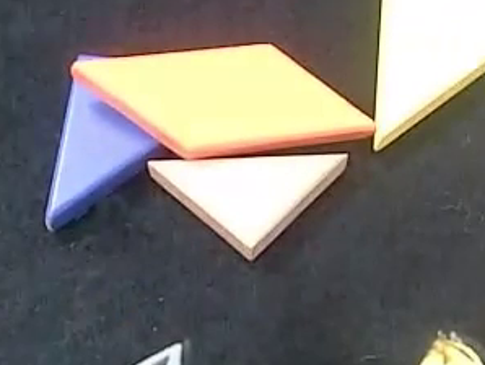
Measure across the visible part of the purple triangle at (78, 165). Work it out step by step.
Actual size ≈ 3.0 cm
Endpoints: (45, 209), (118, 112)
Size in pixels = √((118 - 45)² + (209 - 112)²) = 121 px
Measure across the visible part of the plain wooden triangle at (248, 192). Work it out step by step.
Actual size ≈ 2.5 cm
Endpoints: (247, 156), (251, 259)
Size in pixels = √((251 - 247)² + (259 - 156)²) = 103 px
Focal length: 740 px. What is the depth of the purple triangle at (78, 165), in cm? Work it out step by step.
Depth = focal length · actual size / size in pixels = 740 · 3.0 / 121 = 18.3 cm
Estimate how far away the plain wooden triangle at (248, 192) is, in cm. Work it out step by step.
Depth = focal length · actual size / size in pixels = 740 · 2.5 / 103 = 18.0 cm
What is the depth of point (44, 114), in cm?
19.4
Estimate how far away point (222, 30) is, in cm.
20.3
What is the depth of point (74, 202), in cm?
17.6
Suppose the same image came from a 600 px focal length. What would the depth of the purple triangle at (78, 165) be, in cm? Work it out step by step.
Depth = focal length · actual size / size in pixels = 600 · 3.0 / 121 = 14.9 cm
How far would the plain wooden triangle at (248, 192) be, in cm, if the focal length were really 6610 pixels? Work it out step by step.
Depth = focal length · actual size / size in pixels = 6610 · 2.5 / 103 = 160.4 cm
